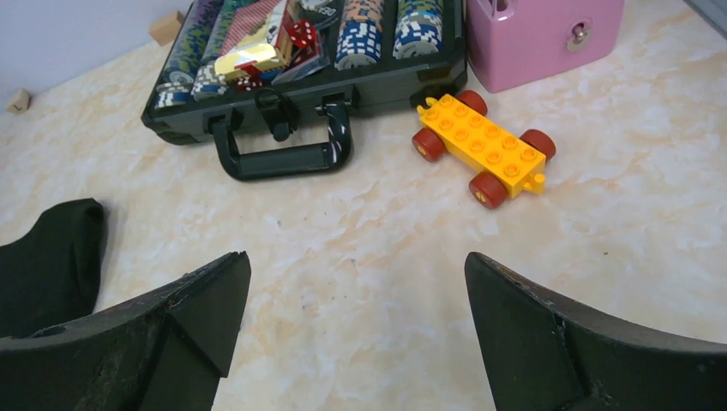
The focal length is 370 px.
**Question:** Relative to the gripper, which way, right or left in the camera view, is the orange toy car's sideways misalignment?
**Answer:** Right

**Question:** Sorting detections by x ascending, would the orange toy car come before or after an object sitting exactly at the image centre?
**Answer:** After

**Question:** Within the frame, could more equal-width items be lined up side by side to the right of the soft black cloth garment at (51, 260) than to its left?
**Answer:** Yes

